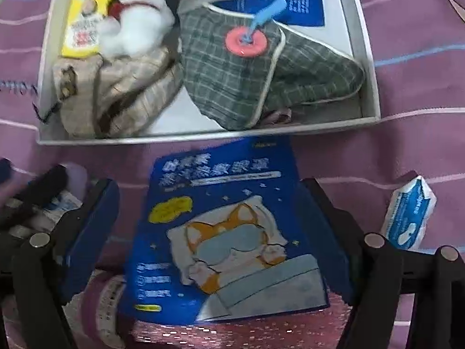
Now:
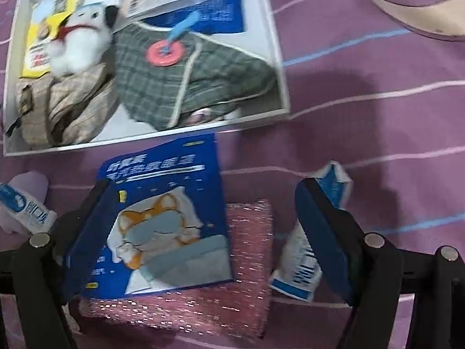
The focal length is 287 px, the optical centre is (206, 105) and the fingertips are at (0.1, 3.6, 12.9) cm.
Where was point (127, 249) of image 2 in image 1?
[199, 269]
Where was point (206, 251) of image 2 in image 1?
[295, 274]
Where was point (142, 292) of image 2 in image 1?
[218, 319]
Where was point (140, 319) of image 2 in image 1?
[212, 347]
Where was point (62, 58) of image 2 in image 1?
[115, 38]
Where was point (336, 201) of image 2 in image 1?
[420, 218]
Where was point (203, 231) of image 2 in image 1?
[289, 249]
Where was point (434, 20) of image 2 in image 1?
out of view
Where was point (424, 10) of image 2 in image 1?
out of view
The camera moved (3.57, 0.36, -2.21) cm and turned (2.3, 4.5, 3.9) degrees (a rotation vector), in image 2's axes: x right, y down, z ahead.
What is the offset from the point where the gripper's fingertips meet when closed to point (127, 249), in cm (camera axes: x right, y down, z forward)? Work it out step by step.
Match in image 1: (199, 269)
Lens distortion: too large to triangulate
Depth by eye ≈ 13.8 cm
Right of the camera ≈ -4.3 cm
Down from the camera ≈ 7.8 cm
Offset = (right, down, depth) − fingertips = (-4.3, 7.8, 13.8) − (0.1, 3.6, 12.9) = (-4.4, 4.2, 0.9) cm
Between the fingers? no
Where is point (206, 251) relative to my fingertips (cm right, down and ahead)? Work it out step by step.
Match in image 1: (295, 274)
Lens distortion: too large to triangulate
Depth by eye ≈ 12.7 cm
Right of the camera ≈ 0.0 cm
Down from the camera ≈ 7.1 cm
Offset = (right, down, depth) − fingertips = (0.0, 7.1, 12.7) − (0.1, 3.6, 12.9) = (-0.1, 3.5, -0.2) cm
Between the fingers? no
